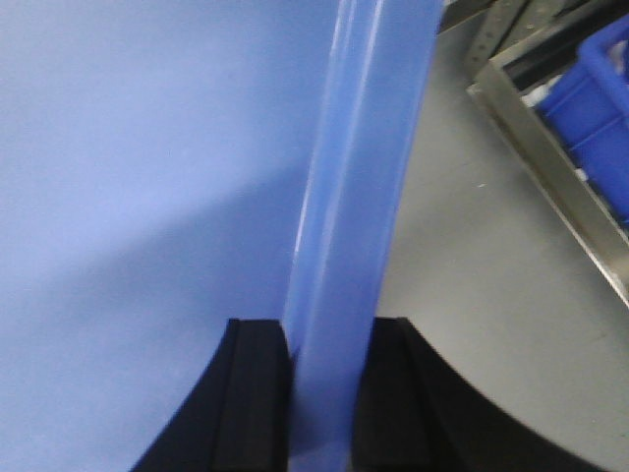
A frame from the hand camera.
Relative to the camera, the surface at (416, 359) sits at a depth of 4 inches.
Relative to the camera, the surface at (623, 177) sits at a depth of 32 inches.
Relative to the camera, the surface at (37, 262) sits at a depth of 8 inches.
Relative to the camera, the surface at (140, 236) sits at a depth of 7 inches.
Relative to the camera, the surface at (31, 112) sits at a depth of 8 inches.
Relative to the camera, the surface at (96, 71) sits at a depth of 8 inches.
